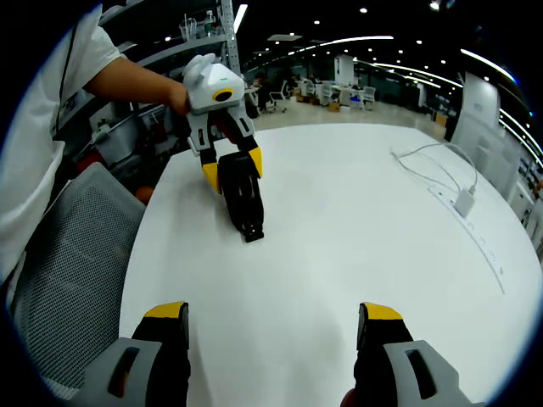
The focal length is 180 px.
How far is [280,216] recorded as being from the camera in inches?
9.75

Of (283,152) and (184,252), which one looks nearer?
(184,252)

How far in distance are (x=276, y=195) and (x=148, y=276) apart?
224 millimetres

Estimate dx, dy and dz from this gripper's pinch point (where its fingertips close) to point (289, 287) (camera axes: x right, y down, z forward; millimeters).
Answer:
(12, 12, 48)

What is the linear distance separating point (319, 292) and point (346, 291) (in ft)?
0.096

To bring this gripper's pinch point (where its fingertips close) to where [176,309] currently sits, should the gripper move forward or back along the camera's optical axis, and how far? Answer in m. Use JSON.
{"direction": "back", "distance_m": 0.048}

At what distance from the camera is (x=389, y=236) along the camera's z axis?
0.207 meters

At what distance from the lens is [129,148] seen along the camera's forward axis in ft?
2.895

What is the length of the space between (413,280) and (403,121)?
470.4 centimetres

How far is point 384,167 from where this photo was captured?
1.105ft

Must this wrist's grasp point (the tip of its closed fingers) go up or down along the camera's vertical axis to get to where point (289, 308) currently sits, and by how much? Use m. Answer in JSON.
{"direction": "down", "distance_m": 0.028}

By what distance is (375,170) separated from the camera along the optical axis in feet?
1.072

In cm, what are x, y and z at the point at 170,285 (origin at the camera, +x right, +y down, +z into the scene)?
(-12.3, 8.3, 17.7)

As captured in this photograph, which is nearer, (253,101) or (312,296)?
(312,296)

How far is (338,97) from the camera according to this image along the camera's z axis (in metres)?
3.129

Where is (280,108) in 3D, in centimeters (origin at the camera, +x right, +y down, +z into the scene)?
(15.4, -245.8, 359.4)

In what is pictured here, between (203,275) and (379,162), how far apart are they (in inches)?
16.41

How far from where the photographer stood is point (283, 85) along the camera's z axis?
318.8cm

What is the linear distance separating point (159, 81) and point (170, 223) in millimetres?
262

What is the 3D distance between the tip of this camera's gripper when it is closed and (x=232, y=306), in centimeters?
6.5

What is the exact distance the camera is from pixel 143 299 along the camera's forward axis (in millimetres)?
159

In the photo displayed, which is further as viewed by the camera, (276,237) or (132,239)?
(132,239)

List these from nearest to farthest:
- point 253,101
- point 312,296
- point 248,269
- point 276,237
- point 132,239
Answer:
point 312,296
point 248,269
point 276,237
point 132,239
point 253,101

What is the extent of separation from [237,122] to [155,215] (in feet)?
0.699

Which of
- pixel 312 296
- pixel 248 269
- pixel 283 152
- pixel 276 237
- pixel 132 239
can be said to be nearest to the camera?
pixel 312 296

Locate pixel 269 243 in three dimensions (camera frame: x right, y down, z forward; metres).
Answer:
(-0.005, 0.034, 0.215)

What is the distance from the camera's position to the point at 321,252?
20.1 cm
